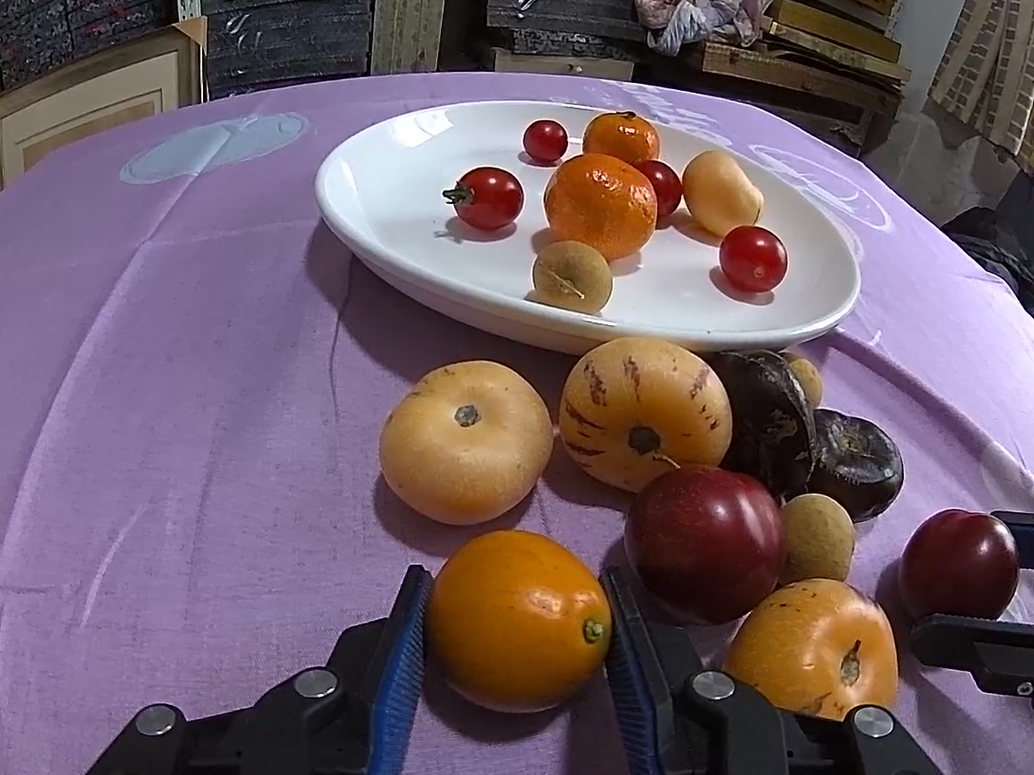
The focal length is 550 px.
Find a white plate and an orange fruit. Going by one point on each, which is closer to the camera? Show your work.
White plate: pixel (378, 191), depth ≈ 23.9 cm
Orange fruit: pixel (516, 616), depth ≈ 9.7 cm
Comparison: 9.7 < 23.9
Closer: orange fruit
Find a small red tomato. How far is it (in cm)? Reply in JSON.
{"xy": [486, 199], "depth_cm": 22.1}
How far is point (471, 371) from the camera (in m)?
0.145
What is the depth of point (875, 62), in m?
1.020
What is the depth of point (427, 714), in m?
0.114
